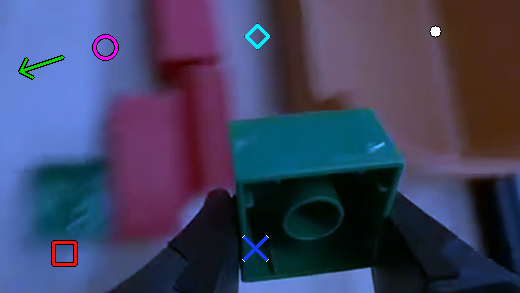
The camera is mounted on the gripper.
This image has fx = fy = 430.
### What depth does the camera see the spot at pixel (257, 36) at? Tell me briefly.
Approximately 25.0 centimeters.

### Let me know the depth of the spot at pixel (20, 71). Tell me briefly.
19.6 centimeters, roughly.

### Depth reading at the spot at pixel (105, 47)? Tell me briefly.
Its depth is about 21.5 centimeters.

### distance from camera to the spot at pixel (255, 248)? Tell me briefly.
About 9.4 centimeters from the camera.

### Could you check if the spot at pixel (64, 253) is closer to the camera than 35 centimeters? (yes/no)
yes

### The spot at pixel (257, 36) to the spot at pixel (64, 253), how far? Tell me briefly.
Best guess: 15.4 centimeters.

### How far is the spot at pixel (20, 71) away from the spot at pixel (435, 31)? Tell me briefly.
25.7 centimeters or so.

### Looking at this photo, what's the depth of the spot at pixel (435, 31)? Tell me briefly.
About 29.6 centimeters from the camera.

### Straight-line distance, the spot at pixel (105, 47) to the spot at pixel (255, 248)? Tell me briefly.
Around 16.1 centimeters, point to point.

